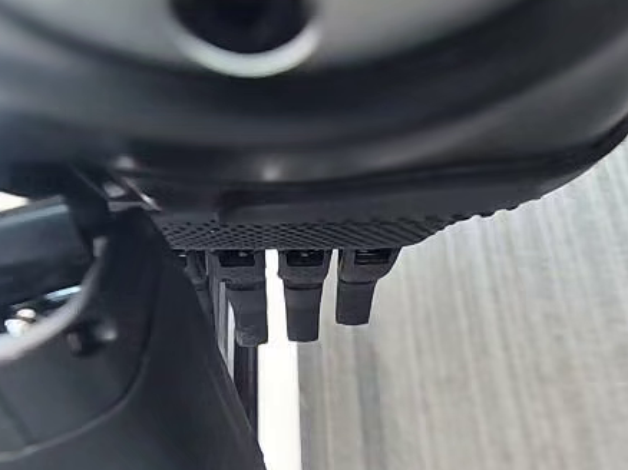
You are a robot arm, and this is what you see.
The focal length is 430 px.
Say whether the spot at pixel (469, 198) is located less than 3.3 centimetres from the camera that shot this. Reply YES or NO. Answer: NO
In this image, which is closer: the spot at pixel (350, 297) or the spot at pixel (459, 208)? Answer: the spot at pixel (459, 208)
In terms of depth, which comes first from the camera: the spot at pixel (273, 207) or the spot at pixel (349, 311)? Answer: the spot at pixel (273, 207)
If I drew a straight line from the spot at pixel (187, 310) to the spot at pixel (273, 207), how long would it be (centimeters)? Answer: about 2.0 centimetres
i need the depth for the spot at pixel (261, 207)
In centimeters, please. Answer: about 6.3 centimetres
Say the depth of the spot at pixel (187, 310). In centimeters, please. Answer: about 6.0 centimetres
How far is the spot at pixel (261, 207) from the spot at pixel (469, 198) (centimeters)? Answer: about 3.2 centimetres
